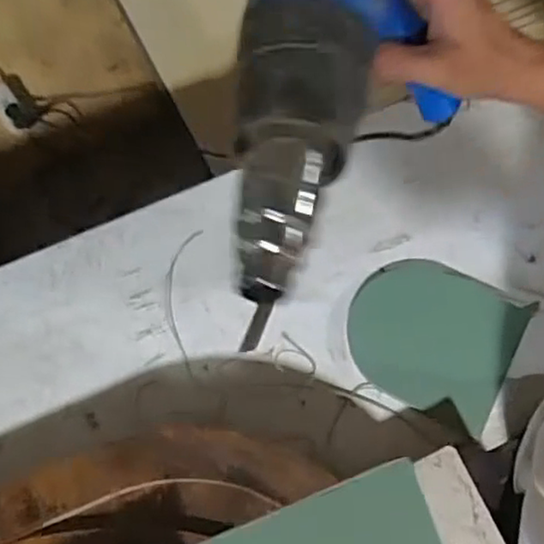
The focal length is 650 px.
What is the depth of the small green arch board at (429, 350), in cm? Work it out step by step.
Edge pixels: (351, 300), (509, 370)
Real size ≈ 18.6 cm
Size in the image = √((509 - 351)² + (370 - 300)²) = 173 px
Distance = focal length × real size / size in the image = 650 × 18.6 / 173 = 69.9 cm
